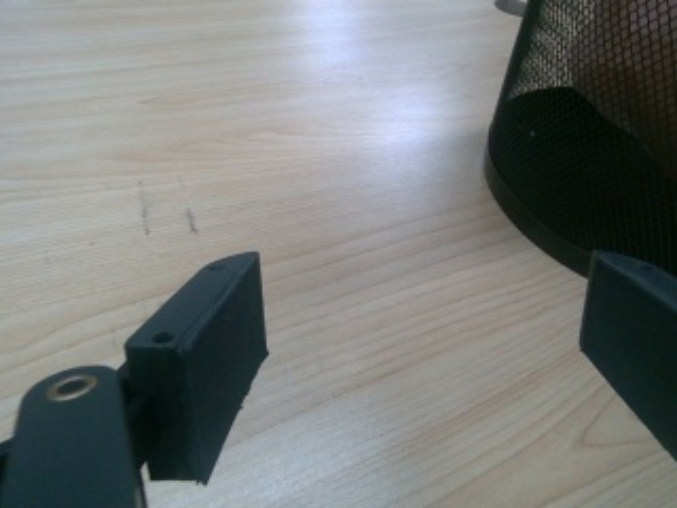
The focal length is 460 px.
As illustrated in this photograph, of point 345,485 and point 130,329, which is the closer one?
point 345,485

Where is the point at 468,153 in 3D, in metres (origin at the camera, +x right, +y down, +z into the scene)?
(0.086, -0.067, 0.298)

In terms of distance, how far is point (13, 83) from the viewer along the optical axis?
1.027 feet

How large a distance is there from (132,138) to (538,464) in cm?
27.4

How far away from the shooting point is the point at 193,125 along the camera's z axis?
29.6 centimetres

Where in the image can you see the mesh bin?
(667, 136)

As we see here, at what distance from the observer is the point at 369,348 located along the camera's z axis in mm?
199

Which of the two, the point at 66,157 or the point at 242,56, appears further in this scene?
the point at 242,56

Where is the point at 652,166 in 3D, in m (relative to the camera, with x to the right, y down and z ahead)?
(0.133, -0.037, 0.183)

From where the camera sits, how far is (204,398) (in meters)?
0.073

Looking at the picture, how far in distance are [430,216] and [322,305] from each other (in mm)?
86

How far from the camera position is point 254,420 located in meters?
0.177

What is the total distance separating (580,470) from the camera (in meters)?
0.169

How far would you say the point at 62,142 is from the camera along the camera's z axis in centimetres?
27.7

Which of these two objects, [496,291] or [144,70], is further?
[144,70]

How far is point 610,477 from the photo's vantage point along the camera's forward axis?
6.61 inches

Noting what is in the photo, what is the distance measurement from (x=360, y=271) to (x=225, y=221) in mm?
76

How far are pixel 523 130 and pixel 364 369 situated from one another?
14.5 cm
